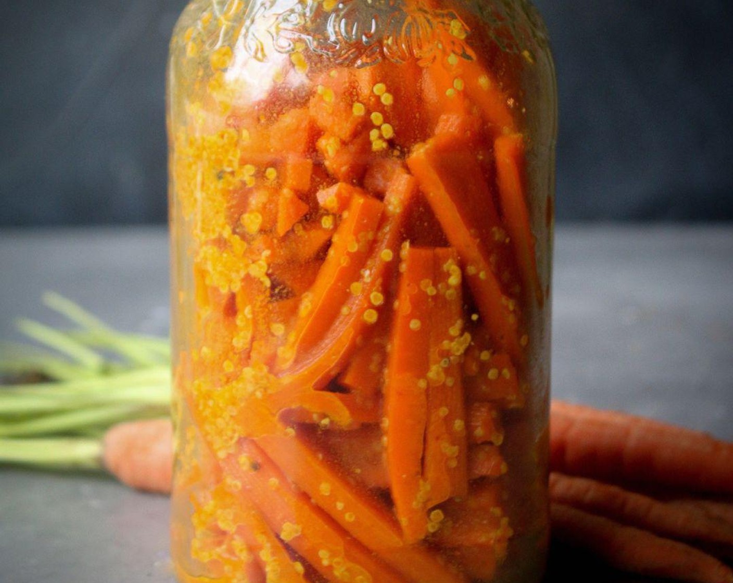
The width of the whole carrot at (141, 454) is 2.4 cm.
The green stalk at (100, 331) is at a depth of 46.5 cm.
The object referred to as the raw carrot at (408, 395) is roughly 6.0 cm long.
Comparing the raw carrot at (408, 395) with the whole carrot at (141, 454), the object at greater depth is the whole carrot.
